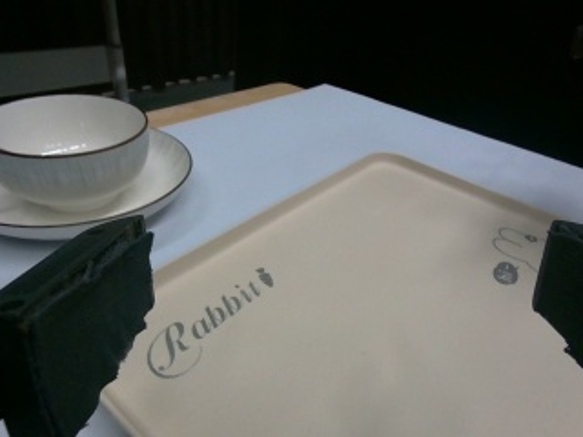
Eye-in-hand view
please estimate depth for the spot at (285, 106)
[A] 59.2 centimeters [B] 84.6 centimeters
[A] 59.2 centimeters

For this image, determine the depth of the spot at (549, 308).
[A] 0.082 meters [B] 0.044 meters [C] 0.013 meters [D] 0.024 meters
[A] 0.082 meters

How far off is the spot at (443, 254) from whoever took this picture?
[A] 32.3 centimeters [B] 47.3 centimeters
[A] 32.3 centimeters

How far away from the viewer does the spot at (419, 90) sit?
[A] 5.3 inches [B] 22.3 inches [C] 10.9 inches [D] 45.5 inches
[D] 45.5 inches

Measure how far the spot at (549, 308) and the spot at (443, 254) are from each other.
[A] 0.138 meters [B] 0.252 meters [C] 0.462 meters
[B] 0.252 meters

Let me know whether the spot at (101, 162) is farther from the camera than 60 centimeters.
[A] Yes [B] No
[B] No

